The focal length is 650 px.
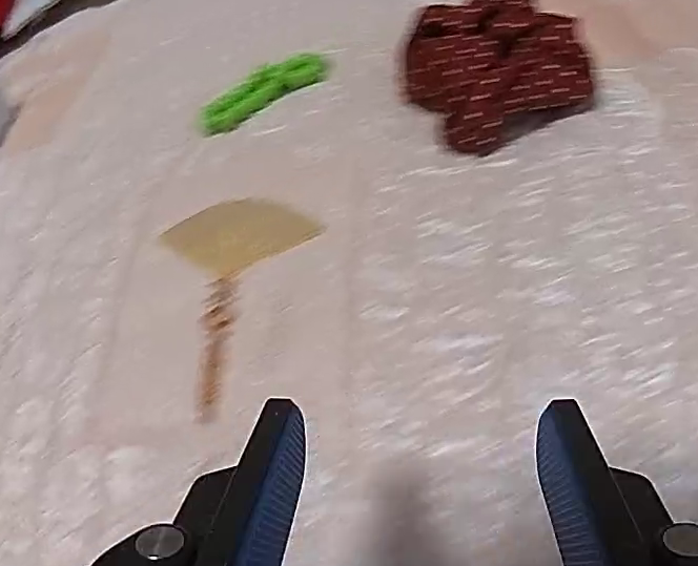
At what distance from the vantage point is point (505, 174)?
9.57 inches

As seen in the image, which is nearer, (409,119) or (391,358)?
(391,358)

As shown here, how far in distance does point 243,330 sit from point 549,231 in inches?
4.51

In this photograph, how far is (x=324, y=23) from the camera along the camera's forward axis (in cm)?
35.7

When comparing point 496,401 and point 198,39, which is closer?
point 496,401

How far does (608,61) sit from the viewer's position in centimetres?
27.1

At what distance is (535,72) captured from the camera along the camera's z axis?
248 mm

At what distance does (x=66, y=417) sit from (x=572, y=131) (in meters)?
0.230

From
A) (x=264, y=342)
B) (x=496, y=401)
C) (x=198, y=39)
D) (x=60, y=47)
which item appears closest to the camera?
(x=496, y=401)

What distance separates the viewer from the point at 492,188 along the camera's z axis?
241 millimetres

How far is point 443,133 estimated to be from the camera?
0.261 m

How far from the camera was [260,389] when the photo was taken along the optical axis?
0.702 ft

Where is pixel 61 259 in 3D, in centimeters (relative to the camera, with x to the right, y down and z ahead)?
(-13.7, -1.0, 28.8)

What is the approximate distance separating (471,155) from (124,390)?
16.3 centimetres

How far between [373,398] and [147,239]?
0.136m

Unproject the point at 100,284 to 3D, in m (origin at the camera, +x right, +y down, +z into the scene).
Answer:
(-0.109, 0.001, 0.270)

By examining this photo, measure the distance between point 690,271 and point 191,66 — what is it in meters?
0.299

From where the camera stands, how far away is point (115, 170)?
0.321 metres

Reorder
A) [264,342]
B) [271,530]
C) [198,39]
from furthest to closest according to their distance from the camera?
[198,39] > [264,342] > [271,530]

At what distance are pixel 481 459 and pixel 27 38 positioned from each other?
53.5 cm

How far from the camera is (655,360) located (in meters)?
0.179

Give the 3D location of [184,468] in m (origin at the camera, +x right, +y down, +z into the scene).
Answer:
(-0.055, 0.061, 0.202)

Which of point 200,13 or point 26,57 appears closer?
point 200,13
